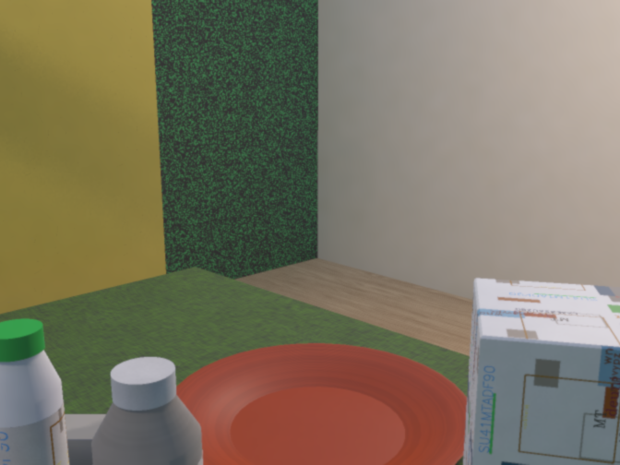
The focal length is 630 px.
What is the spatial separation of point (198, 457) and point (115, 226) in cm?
63.8

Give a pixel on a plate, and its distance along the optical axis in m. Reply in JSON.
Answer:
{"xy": [325, 408], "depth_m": 0.482}

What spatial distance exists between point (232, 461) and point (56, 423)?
11.6 centimetres

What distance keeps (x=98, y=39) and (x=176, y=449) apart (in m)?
0.68

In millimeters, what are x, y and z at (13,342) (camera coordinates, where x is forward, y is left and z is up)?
(325, 156, -58)

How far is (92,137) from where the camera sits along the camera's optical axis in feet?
2.76

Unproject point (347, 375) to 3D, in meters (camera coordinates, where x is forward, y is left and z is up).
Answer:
(0.525, -0.031, -0.120)

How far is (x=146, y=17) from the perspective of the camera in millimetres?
871

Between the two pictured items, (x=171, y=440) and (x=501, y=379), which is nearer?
(x=501, y=379)

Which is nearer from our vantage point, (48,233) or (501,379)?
(501,379)

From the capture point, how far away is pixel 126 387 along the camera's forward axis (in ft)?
0.93

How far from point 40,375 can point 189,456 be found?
0.10 m

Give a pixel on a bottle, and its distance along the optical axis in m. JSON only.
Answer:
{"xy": [20, 398], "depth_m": 0.328}

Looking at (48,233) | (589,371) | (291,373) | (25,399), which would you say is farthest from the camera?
(48,233)

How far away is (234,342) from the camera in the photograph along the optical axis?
61.6 cm

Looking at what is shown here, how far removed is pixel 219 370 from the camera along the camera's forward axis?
51.1 centimetres

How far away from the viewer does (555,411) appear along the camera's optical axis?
0.665ft

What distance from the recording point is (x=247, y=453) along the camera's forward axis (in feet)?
1.38

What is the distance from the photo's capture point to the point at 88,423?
0.41 m
